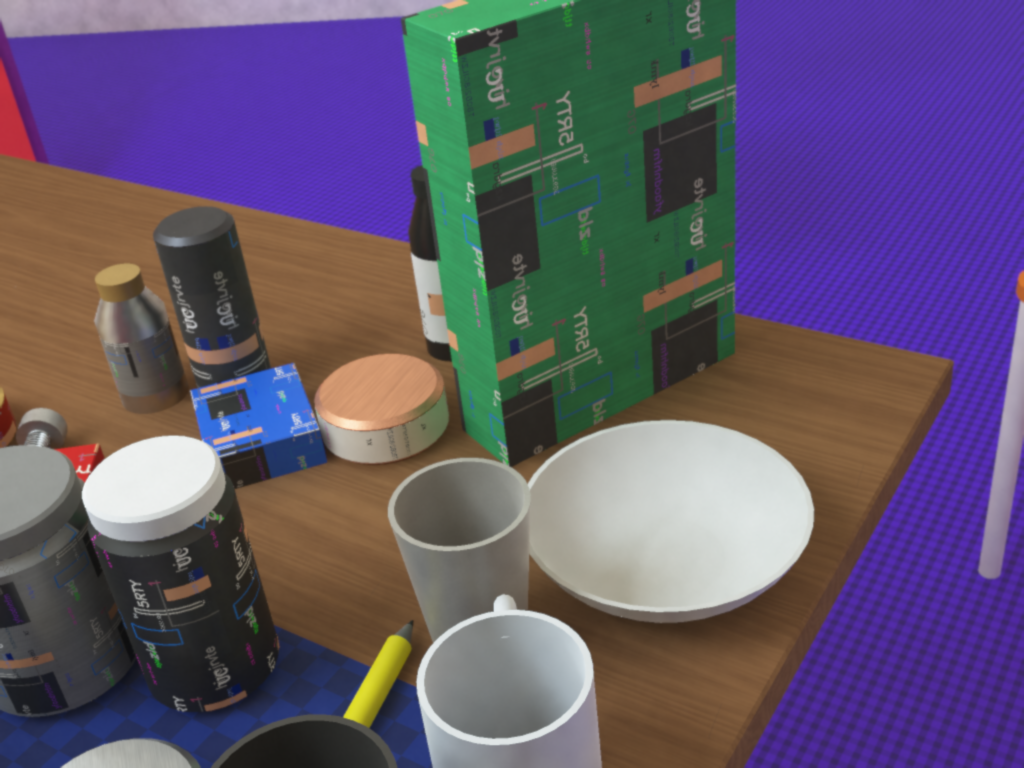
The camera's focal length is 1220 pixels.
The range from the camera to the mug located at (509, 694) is 56.7 cm.
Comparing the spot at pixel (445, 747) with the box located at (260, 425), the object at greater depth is the box located at (260, 425).
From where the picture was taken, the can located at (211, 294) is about 80.3 cm away.
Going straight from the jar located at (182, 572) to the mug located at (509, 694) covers 16.2 cm.
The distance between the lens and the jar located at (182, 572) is 57.0 cm.
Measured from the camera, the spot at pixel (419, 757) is 59.0 cm away.
